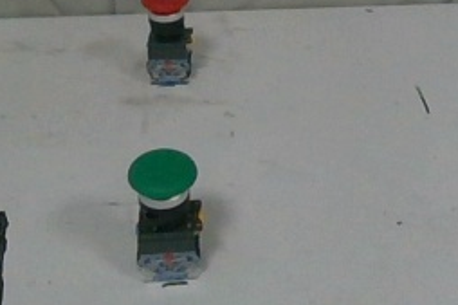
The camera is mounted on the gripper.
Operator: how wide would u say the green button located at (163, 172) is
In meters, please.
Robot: 0.036m wide.
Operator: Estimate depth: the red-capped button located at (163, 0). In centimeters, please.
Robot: Around 57.5cm.
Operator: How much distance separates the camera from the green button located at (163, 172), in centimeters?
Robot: Around 39.2cm.
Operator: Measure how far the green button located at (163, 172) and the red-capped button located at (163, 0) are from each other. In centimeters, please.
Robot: Somewhere around 21.2cm.
